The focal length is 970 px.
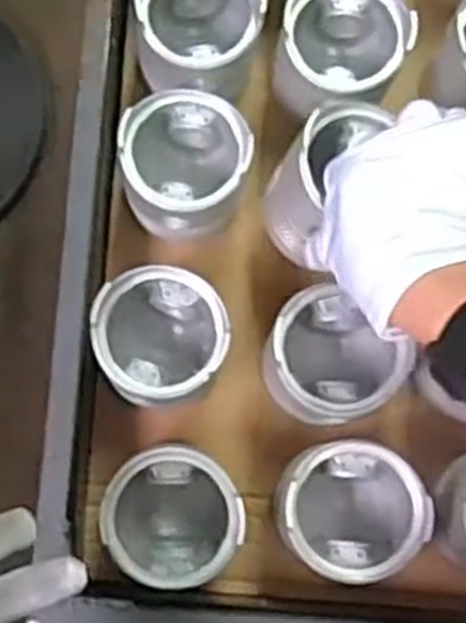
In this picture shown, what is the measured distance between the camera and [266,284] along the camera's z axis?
2.298 ft

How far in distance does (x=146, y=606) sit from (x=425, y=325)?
0.816 feet

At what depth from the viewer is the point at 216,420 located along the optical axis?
676 mm

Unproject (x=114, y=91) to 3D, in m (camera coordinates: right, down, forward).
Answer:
(-0.085, -0.158, 0.690)

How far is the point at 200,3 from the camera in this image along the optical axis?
2.270ft

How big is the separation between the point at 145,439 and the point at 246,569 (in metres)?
0.112

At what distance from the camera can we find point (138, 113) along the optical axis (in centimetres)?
63.2

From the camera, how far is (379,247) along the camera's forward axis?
52.1cm

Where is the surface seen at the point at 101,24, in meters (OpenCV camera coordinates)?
(-0.092, -0.201, 0.672)

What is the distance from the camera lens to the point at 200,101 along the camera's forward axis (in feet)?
2.108

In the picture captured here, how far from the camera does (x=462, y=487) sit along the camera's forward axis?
0.617m

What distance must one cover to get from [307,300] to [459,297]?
145mm

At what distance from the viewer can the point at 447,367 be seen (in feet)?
1.630

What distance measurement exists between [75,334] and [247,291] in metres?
0.137

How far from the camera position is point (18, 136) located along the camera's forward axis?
4.389 feet

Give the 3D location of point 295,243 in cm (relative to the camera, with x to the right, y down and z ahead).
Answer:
(4.0, -4.4, 63.5)
